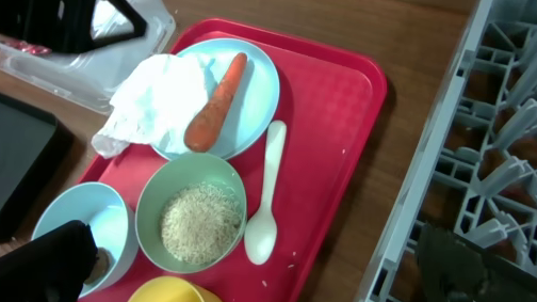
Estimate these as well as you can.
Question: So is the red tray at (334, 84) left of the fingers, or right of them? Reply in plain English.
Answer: Hmm, right.

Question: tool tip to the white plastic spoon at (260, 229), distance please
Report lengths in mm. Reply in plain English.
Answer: Looks like 278 mm.

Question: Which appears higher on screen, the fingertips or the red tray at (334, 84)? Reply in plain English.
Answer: In the photo, the red tray at (334, 84) appears higher than the fingertips.

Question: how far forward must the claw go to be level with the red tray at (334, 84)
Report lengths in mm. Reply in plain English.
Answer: I'd say 329 mm.

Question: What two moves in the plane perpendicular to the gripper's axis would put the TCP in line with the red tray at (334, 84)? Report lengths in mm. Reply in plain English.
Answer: You'd move 97 mm right and 74 mm down.

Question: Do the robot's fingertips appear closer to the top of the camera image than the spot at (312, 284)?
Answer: Yes.

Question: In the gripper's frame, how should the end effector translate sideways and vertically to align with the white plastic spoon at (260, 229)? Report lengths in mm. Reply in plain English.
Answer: It's 6 mm right and 189 mm down.

